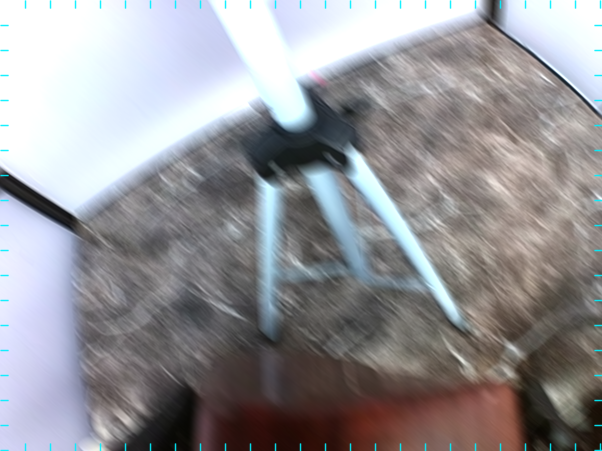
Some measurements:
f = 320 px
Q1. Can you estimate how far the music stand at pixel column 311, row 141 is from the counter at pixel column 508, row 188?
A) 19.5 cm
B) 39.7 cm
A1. B)

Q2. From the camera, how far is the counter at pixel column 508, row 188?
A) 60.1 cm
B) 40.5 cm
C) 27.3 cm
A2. B)

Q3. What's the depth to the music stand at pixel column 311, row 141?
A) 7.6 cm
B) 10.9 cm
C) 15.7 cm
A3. C)

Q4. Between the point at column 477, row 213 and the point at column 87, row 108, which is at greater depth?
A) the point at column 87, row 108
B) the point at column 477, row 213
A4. A)

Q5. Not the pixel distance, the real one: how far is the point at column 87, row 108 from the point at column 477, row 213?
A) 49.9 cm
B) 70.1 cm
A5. B)

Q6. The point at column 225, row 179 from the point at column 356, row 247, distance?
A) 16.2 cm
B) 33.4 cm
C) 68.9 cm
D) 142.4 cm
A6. B)

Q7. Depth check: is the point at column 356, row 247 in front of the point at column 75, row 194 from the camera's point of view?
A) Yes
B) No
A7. A)

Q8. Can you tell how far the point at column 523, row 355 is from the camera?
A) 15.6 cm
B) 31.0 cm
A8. B)

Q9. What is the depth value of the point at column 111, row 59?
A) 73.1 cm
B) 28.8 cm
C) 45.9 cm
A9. C)

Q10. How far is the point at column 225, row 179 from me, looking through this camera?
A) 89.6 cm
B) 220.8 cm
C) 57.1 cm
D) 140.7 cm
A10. C)

